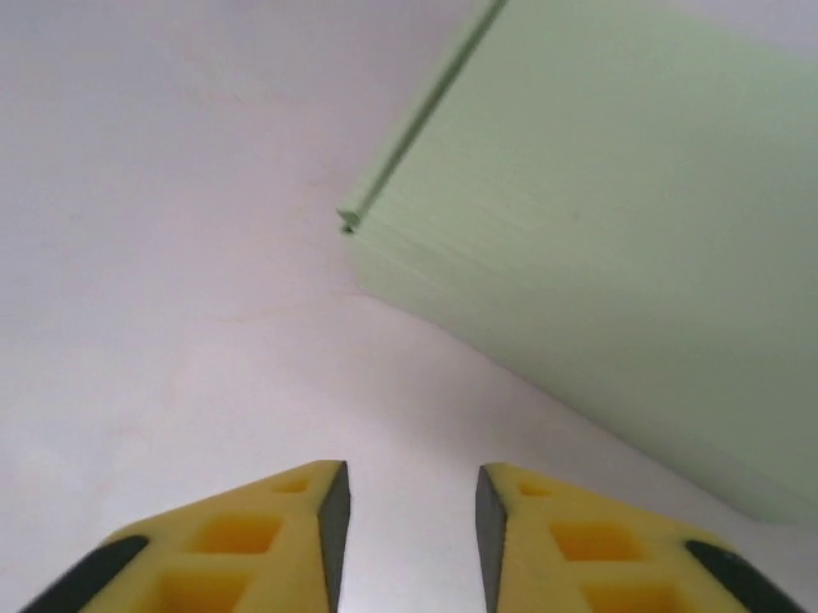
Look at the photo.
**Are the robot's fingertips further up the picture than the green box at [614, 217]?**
no

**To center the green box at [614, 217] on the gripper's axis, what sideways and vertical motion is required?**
right: 5.3cm and up: 3.3cm

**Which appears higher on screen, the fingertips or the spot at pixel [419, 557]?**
the fingertips

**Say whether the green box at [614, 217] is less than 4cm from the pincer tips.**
no

